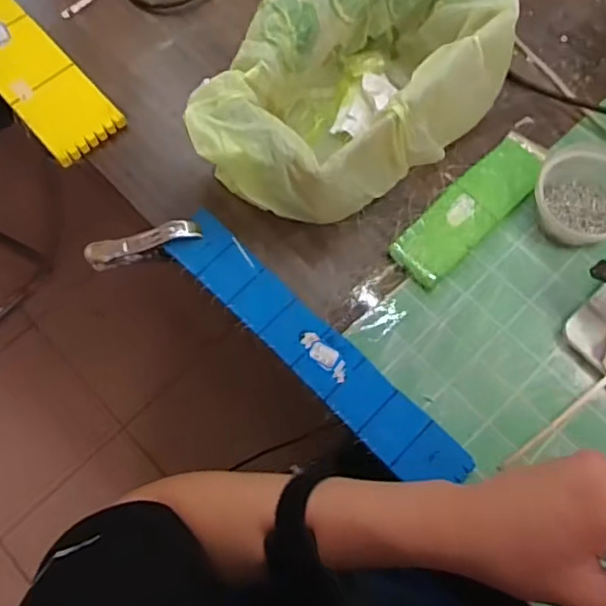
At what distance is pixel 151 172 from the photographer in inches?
24.36

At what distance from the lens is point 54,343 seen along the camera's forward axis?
126.5 cm

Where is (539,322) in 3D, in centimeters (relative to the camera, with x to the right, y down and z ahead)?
(22.1, 1.8, 55.8)

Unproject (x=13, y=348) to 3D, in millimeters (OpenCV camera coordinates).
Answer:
(-625, 99, 1286)

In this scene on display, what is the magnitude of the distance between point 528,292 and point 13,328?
43.36 inches

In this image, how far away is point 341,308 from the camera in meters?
0.564

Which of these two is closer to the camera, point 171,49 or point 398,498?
point 398,498

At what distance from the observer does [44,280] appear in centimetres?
125.7

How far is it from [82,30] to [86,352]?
74.9 cm

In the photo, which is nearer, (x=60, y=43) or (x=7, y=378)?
(x=60, y=43)

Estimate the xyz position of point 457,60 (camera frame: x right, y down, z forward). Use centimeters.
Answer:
(13.4, -21.0, 51.9)

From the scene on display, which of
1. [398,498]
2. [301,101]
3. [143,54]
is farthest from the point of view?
[143,54]

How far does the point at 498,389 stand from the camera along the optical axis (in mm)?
539

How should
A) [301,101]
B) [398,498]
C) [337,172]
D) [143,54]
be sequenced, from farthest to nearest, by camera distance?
1. [143,54]
2. [301,101]
3. [337,172]
4. [398,498]

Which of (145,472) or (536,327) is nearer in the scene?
(536,327)

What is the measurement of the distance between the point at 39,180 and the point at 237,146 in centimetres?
85.4

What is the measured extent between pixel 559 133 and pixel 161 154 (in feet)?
1.376

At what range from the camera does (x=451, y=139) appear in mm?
589

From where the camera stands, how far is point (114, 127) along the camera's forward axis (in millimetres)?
627

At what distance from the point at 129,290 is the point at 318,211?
32.32 inches

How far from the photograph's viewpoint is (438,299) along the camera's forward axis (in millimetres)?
568

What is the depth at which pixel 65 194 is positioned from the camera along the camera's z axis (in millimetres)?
1238

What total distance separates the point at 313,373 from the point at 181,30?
419 millimetres
